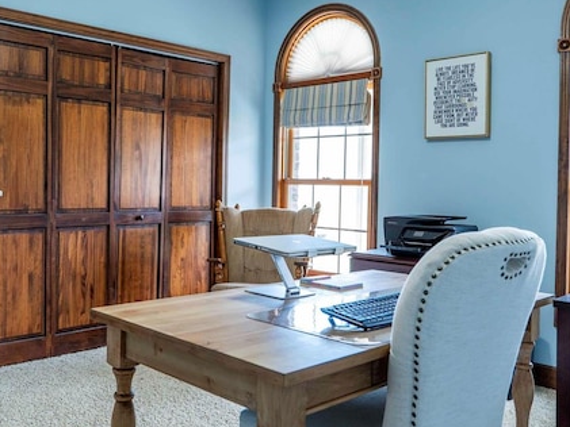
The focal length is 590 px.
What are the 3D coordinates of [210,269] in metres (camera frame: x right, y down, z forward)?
(-0.59, 0.44, 4.64)

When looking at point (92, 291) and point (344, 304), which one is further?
point (92, 291)

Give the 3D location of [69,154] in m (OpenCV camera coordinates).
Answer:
(-1.39, -0.38, 3.71)

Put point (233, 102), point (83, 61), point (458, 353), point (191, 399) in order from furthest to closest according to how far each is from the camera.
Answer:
point (233, 102)
point (83, 61)
point (191, 399)
point (458, 353)

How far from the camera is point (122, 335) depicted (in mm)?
1821

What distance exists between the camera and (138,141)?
411 cm

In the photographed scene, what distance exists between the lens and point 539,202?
3.51 m

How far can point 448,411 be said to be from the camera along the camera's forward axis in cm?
149

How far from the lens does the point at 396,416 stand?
4.69ft

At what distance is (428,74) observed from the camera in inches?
155

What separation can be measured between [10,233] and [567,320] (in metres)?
2.93

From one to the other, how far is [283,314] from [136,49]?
2.84 m

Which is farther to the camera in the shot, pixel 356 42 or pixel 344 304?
pixel 356 42

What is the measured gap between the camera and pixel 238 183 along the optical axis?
4.80 m

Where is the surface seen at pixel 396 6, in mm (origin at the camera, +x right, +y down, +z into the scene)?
(754, -1422, 4090)

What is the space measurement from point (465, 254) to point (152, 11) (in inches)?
133

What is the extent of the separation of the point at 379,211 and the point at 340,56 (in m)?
1.22

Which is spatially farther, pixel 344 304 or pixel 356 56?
pixel 356 56

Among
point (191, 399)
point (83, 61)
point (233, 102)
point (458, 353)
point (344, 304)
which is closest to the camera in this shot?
point (458, 353)

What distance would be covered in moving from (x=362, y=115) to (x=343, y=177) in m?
0.52

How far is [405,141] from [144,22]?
199 centimetres

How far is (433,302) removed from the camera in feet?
4.45

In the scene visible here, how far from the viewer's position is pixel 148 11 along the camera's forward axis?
4066mm
